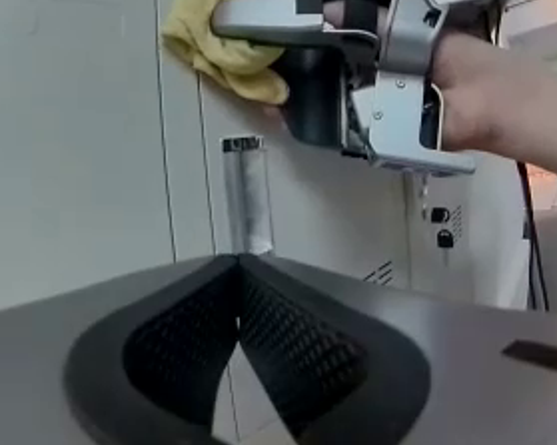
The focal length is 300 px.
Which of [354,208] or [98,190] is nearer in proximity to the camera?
[98,190]

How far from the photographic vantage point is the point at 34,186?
0.468 feet

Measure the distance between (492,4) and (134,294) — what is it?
0.233 meters

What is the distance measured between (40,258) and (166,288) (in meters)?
0.123

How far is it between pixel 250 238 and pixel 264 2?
0.584ft

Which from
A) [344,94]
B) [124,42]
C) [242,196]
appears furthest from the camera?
[242,196]

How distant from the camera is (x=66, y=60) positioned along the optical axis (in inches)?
5.41

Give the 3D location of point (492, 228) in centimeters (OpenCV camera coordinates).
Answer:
(51.8, 4.5, 70.4)

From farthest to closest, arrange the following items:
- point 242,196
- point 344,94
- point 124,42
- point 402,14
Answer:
point 242,196 → point 344,94 → point 124,42 → point 402,14

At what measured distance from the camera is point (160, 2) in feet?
0.551

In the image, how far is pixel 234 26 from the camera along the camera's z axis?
0.160 meters

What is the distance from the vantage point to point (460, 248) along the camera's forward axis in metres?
0.558

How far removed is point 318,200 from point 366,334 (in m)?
0.233

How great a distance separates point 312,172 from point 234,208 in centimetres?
9.4

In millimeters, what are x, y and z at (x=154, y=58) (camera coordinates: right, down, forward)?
(-85, -110, 175)

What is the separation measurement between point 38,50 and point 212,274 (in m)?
0.166

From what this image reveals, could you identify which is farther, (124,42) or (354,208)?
(354,208)

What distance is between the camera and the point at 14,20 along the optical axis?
0.110 meters

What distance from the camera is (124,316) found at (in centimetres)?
7.3

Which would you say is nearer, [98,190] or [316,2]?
[316,2]

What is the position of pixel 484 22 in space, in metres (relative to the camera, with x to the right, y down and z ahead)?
(0.143, -0.118, 0.155)

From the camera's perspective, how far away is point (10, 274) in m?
0.142

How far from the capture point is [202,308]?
3.75 inches
